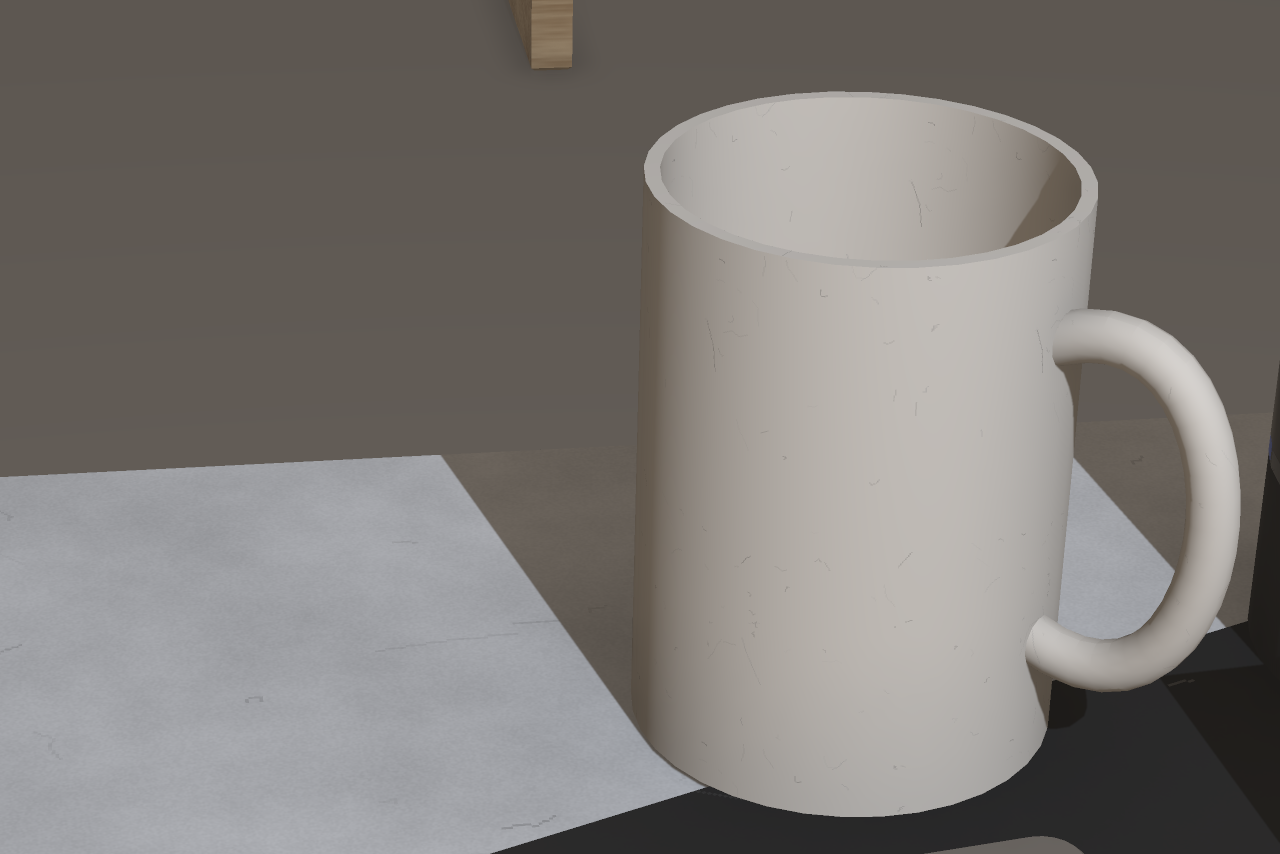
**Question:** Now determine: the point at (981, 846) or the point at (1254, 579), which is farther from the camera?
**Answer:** the point at (1254, 579)

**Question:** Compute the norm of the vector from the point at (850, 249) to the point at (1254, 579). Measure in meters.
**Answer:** 0.112 m

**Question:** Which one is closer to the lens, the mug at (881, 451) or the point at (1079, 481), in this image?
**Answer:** the mug at (881, 451)

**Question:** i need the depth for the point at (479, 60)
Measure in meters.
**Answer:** 3.299 m

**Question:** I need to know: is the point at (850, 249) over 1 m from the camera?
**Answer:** no

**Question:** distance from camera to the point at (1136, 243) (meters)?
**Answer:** 2.919 m

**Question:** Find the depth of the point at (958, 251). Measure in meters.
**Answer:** 0.631 m

